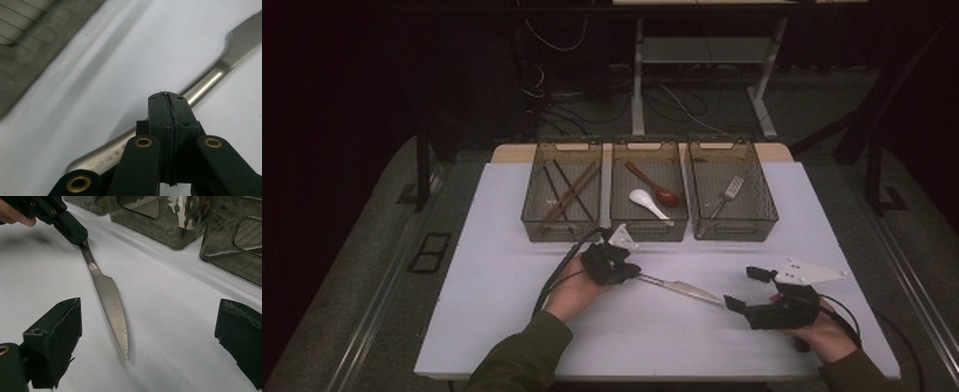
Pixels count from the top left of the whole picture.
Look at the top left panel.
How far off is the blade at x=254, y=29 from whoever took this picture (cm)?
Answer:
The blade at x=254, y=29 sits about 14.4 centimeters away.
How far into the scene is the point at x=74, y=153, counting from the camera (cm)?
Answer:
Around 11.6 centimeters.
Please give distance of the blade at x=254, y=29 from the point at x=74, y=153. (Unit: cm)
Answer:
Roughly 14.9 centimeters in a straight line.
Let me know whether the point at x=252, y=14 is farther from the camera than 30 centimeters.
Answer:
No.
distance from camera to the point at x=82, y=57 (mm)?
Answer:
It's about 138 millimeters away.
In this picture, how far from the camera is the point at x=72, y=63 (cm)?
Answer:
13.6 centimeters, roughly.
